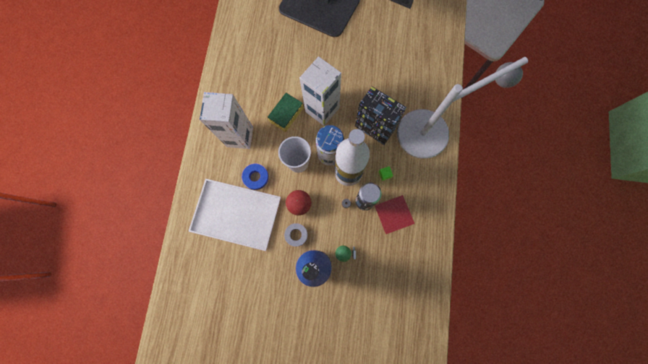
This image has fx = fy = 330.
Between the surface at (395, 216) and the tile near (394, 214), the distance is 4 mm.
Checking the surface at (121, 9) against the tile near (394, 214), the one with less depth is the tile near (394, 214).
The box near (226, 120) is at a depth of 754 mm.
The camera is separated from the bottle near (351, 159) by 715 mm.
The surface at (386, 124) lies at roughly 821 mm from the camera.
